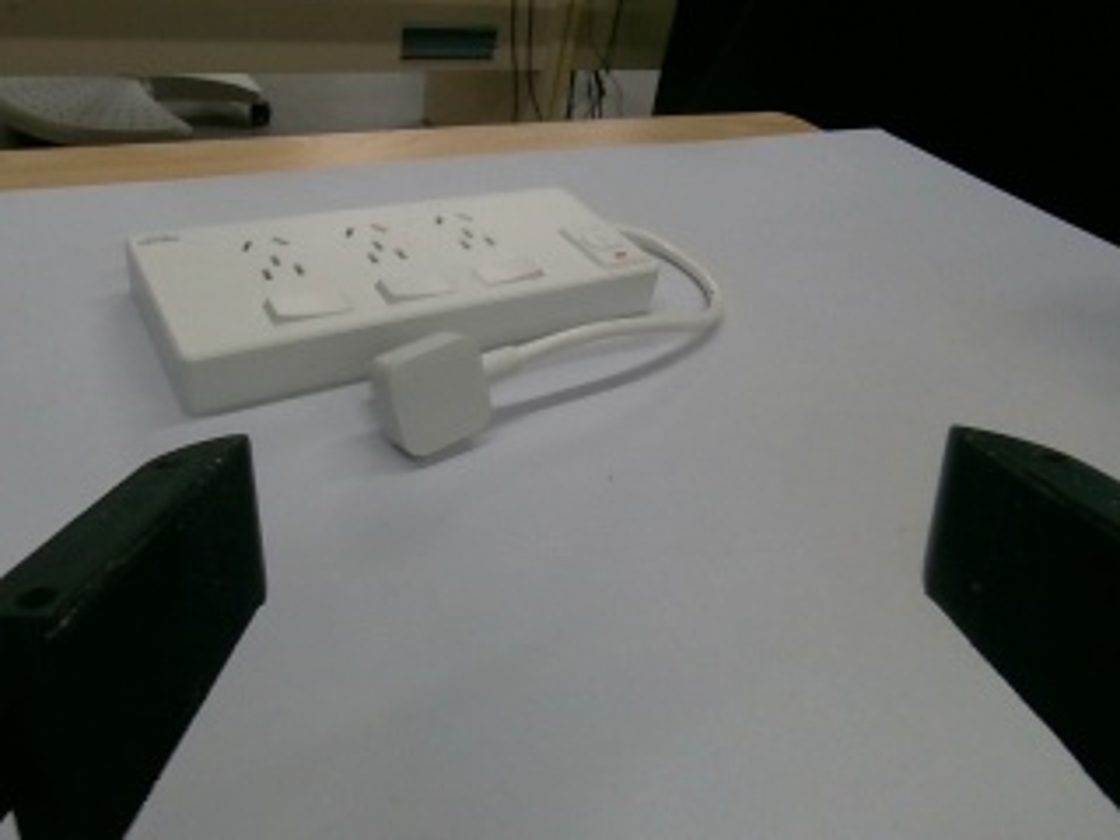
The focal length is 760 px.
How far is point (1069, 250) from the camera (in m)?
0.528
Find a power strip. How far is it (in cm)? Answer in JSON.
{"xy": [281, 299], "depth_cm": 27.8}
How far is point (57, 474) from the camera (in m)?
0.236
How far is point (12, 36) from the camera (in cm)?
119.4
